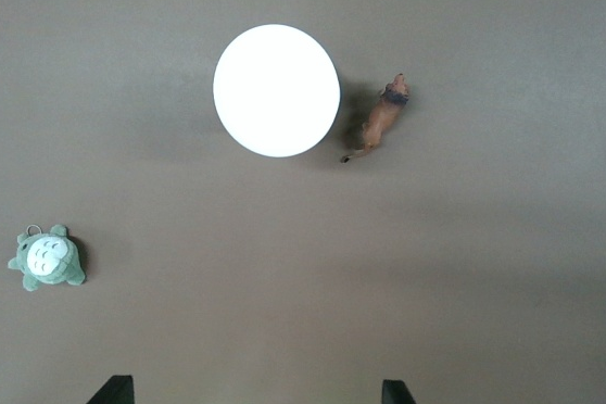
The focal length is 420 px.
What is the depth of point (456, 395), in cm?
70.2
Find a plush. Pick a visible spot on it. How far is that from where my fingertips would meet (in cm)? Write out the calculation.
Where the fingertips would meet: at (258, 403), depth: about 16.4 cm
Plush: at (46, 259), depth: about 61.8 cm
Forward = object depth - fingertip depth = 61.8 - 16.4 = 45.4 cm
Right of the fingertips: about -34.2 cm
Down from the fingertips: about -4.1 cm
Total distance = sqrt(forward^2 + right^2 + down^2) = sqrt(45.4^2 + (-34.2)^2 + (-4.1)^2) = 57.0 cm
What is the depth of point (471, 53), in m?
0.562
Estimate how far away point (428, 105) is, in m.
0.583
